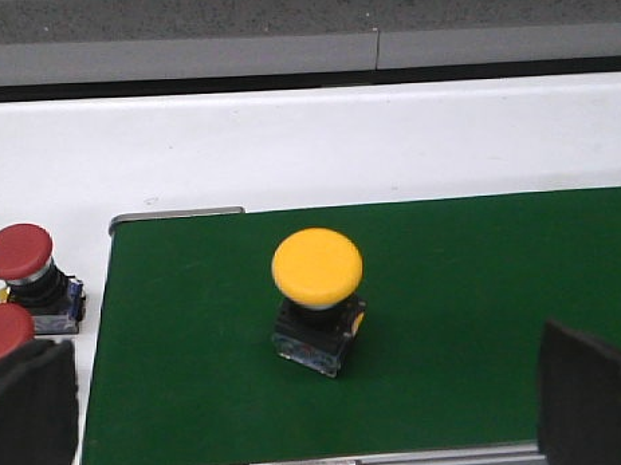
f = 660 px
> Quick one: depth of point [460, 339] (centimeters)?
33.5
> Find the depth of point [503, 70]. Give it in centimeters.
56.1
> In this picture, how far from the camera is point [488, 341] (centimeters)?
33.5
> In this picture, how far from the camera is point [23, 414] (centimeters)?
8.1
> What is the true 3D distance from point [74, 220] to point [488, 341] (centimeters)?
30.1
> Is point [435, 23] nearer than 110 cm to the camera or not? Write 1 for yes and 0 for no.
1
